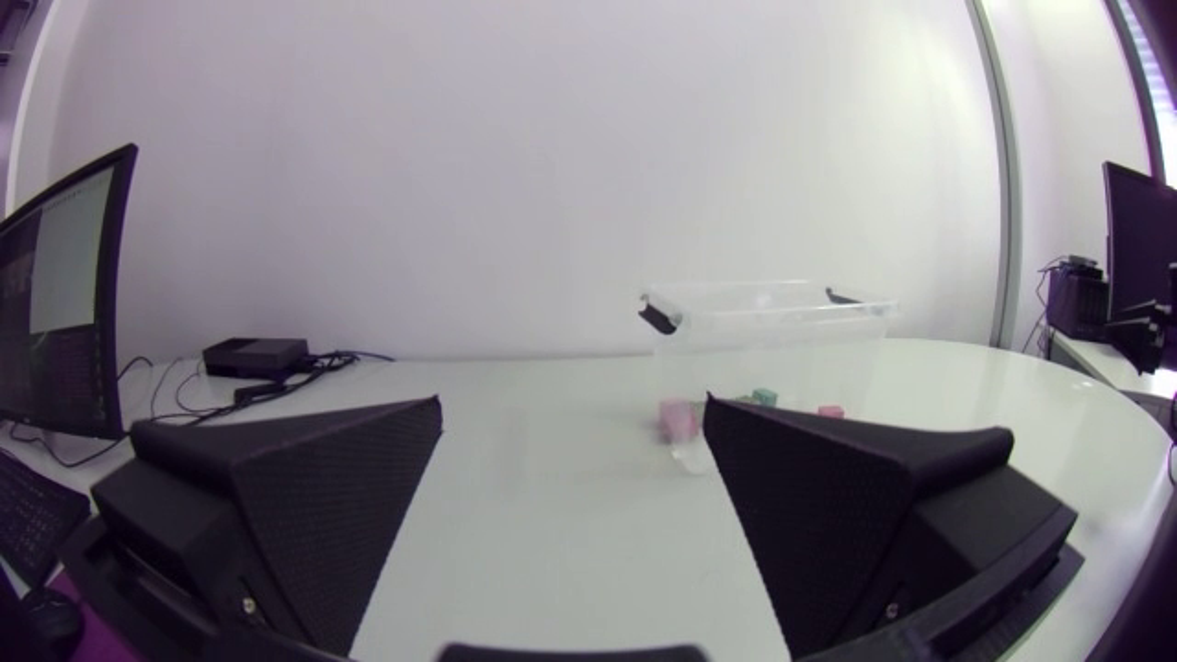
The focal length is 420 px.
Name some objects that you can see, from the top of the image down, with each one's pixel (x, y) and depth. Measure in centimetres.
1. clear plastic bin: [811, 346]; 36.1 cm
2. black rectangular box: [263, 359]; 64.4 cm
3. black cable: [315, 366]; 71.7 cm

